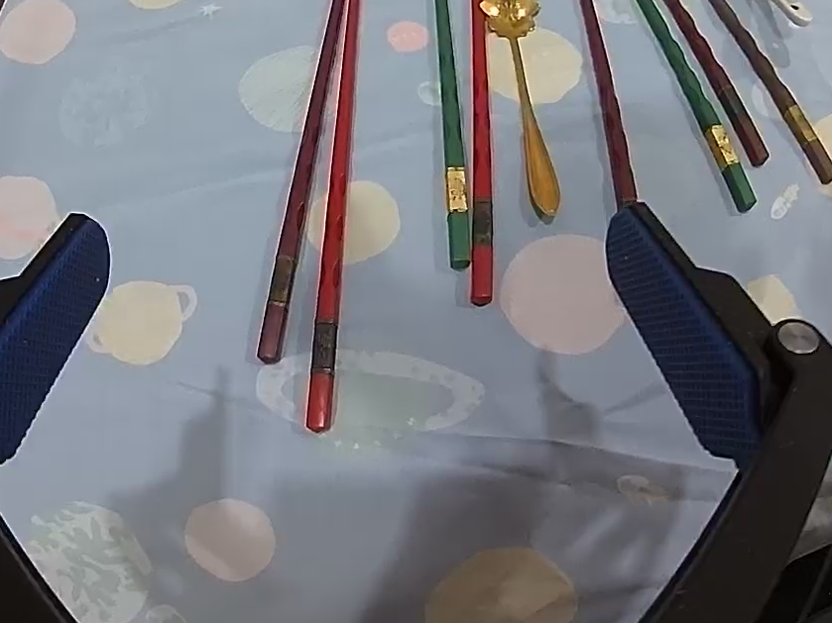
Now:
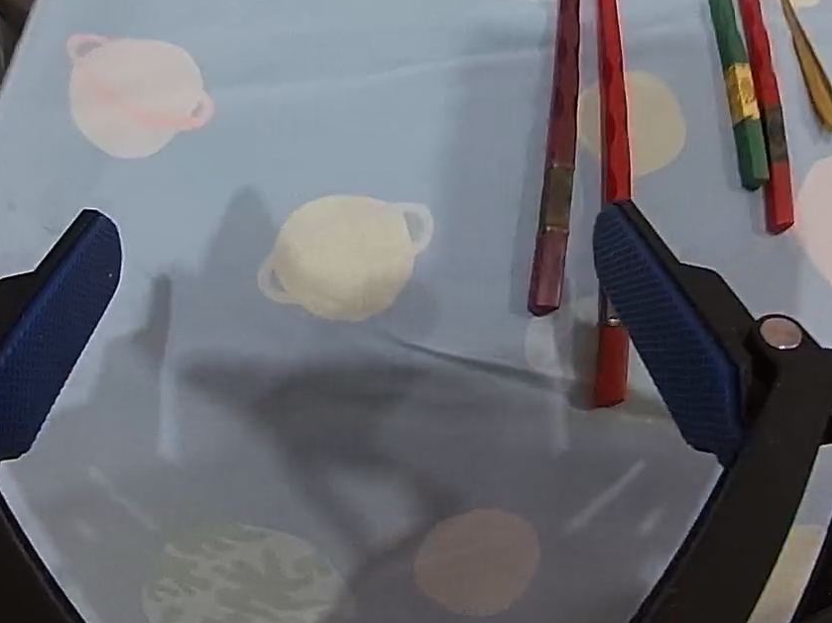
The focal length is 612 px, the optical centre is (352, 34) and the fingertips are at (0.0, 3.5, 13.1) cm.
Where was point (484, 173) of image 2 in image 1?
[234, 264]
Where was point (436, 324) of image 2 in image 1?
[196, 368]
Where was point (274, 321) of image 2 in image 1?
[94, 365]
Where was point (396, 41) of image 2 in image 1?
[184, 170]
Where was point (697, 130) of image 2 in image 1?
[411, 224]
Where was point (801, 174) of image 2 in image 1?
[509, 255]
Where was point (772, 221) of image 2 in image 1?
[473, 295]
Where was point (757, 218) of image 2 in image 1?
[463, 293]
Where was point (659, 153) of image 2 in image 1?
[371, 245]
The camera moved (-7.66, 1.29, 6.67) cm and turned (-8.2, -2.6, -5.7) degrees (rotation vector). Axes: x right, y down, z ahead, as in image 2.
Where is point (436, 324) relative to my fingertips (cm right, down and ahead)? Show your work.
Match in image 1: (196, 368)
Lens distortion: too large to triangulate
Estimated depth ≈ 13.7 cm
Right of the camera ≈ 2.1 cm
Down from the camera ≈ 7.1 cm
From the fingertips = (right, down, depth) − fingertips = (2.1, 7.1, 13.7) − (0.0, 3.5, 13.1) = (2.1, 3.6, 0.6) cm
Between the fingers? no
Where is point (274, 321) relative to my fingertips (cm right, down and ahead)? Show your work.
Match in image 1: (94, 365)
Lens distortion: too large to triangulate
Estimated depth ≈ 14.0 cm
Right of the camera ≈ -2.0 cm
Down from the camera ≈ 7.2 cm
From the fingertips = (right, down, depth) − fingertips = (-2.0, 7.2, 14.0) − (0.0, 3.5, 13.1) = (-2.0, 3.7, 0.9) cm
Between the fingers? no
